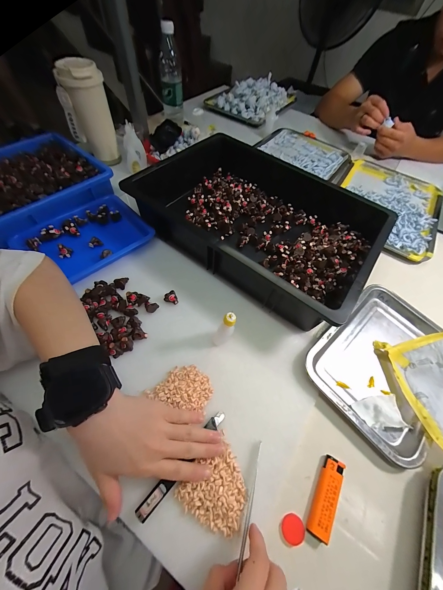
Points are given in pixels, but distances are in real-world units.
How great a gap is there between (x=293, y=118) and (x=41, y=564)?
4.045ft

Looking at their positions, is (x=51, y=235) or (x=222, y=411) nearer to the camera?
(x=222, y=411)

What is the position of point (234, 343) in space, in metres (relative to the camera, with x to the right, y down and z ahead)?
(0.021, 0.078, 0.348)

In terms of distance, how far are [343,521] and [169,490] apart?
0.681 ft

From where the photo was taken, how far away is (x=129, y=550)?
291mm

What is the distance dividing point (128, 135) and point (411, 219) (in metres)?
0.728

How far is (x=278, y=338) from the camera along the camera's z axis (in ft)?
1.166

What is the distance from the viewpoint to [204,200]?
1.657ft

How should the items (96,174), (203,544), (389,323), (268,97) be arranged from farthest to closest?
(268,97) → (96,174) → (389,323) → (203,544)

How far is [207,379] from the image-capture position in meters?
0.312

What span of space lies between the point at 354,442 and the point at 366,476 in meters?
0.036

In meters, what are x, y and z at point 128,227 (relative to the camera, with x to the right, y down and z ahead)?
(-0.190, -0.139, 0.441)

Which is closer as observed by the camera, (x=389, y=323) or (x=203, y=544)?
(x=203, y=544)

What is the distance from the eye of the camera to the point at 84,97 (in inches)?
17.66

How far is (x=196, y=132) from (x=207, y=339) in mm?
577

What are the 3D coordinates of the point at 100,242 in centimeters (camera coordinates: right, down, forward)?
(-23.0, -9.9, 40.7)

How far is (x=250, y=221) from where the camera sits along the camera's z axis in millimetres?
487

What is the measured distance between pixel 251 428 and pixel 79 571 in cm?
21.6

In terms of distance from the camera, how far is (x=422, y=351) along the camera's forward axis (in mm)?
349

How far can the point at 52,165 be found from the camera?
0.464m

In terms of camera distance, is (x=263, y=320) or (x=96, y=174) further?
(x=96, y=174)

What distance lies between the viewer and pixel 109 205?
450 mm

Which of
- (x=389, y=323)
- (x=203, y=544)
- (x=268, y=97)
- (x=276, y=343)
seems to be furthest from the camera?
(x=268, y=97)
